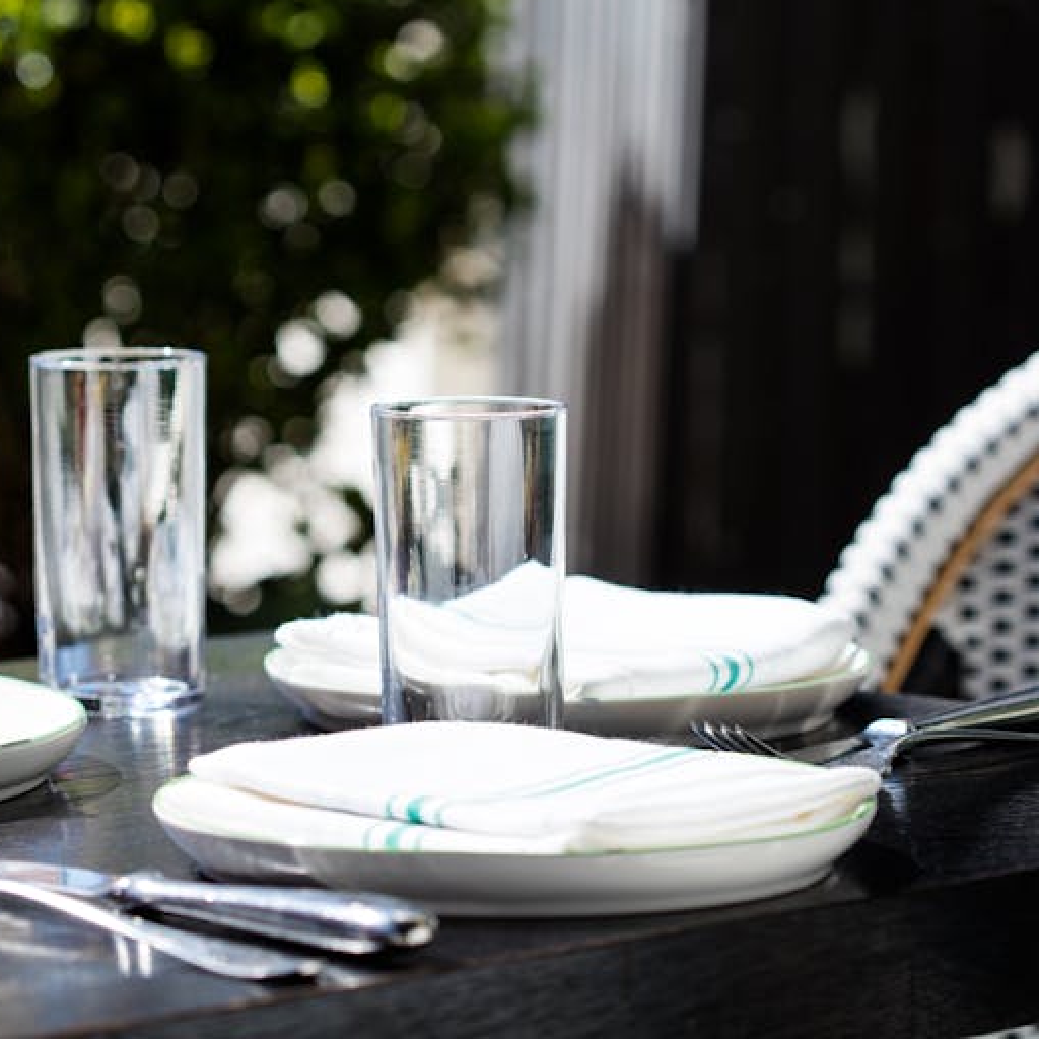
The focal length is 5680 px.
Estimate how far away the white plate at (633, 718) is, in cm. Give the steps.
Opposite edges: (278, 692), (860, 692)
Actual size ≈ 21.3 cm
Size in pixels = 860 − 278 = 582 px
Distance = focal length × actual size / size in pixels = 5680 × 21.3 / 582 = 207.9 cm
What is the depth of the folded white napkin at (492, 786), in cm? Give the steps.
Opposite edges: (213, 751), (823, 821)
Actual size ≈ 19.6 cm
Size in pixels = √((823 − 213)² + (821 − 751)²) = 614 px
Distance = focal length × actual size / size in pixels = 5680 × 19.6 / 614 = 181.3 cm
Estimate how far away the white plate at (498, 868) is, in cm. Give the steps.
Opposite edges: (153, 814), (862, 837)
Actual size ≈ 22.2 cm
Size in pixels = √((862 − 153)² + (837 − 814)²) = 709 px
Distance = focal length × actual size / size in pixels = 5680 × 22.2 / 709 = 177.9 cm
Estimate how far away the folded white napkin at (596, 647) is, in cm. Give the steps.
Opposite edges: (273, 636), (851, 636)
Actual size ≈ 21.3 cm
Size in pixels = 851 − 273 = 578 px
Distance = focal length × actual size / size in pixels = 5680 × 21.3 / 578 = 209.3 cm
